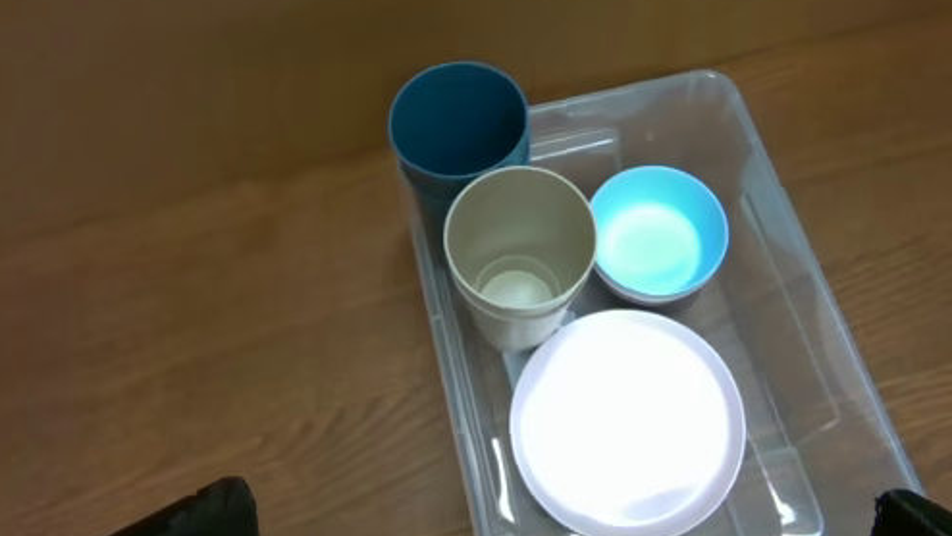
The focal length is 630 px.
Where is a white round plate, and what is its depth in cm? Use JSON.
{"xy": [629, 423], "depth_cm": 51.1}
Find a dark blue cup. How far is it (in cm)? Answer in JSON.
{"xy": [457, 122], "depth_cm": 44.7}
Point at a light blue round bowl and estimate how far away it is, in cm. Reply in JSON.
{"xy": [663, 226], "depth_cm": 56.2}
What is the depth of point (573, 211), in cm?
39.2
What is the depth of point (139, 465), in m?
0.52
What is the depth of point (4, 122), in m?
0.47
